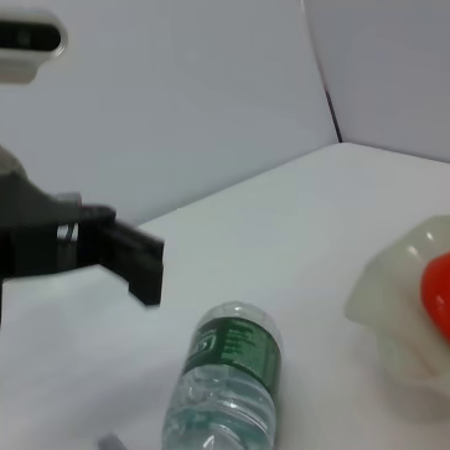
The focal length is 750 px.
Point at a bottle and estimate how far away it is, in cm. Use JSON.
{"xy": [218, 429], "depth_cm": 38.3}
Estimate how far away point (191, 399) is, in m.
0.402
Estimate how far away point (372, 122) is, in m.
0.868
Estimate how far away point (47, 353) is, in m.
0.653
